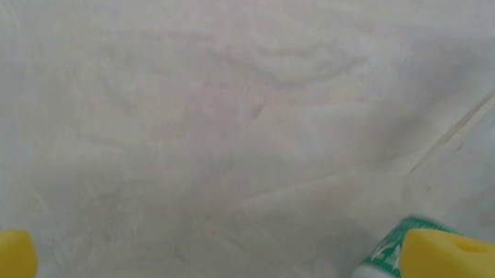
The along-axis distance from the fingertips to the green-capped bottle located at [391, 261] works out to 1.9 centimetres.
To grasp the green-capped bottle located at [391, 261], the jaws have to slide right.
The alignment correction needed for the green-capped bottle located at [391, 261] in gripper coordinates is 5.9 centimetres to the right and 2.6 centimetres down.
